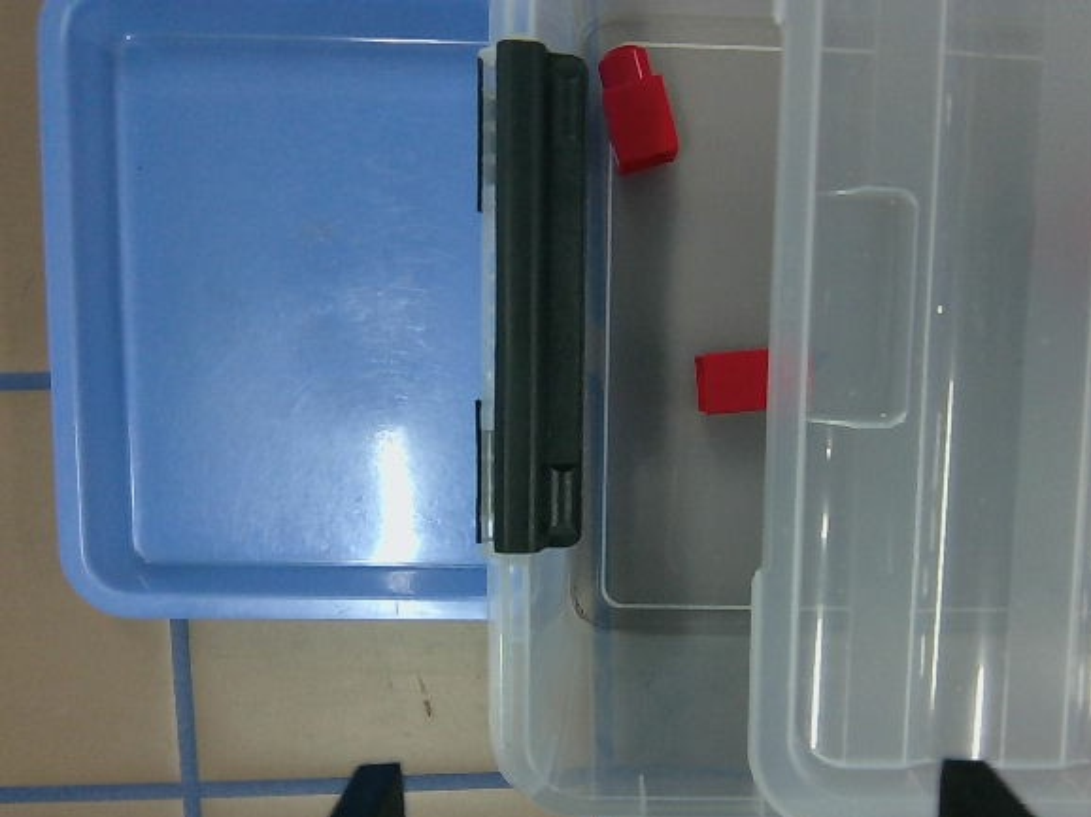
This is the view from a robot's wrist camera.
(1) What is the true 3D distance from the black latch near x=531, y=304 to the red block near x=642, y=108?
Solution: 18.0 centimetres
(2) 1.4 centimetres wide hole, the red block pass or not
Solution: No
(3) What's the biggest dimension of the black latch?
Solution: 17.7 centimetres
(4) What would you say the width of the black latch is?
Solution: 3.2 centimetres
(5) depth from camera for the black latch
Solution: 30.9 centimetres
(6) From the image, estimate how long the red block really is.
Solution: 6.1 centimetres
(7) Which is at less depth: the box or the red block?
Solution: The box
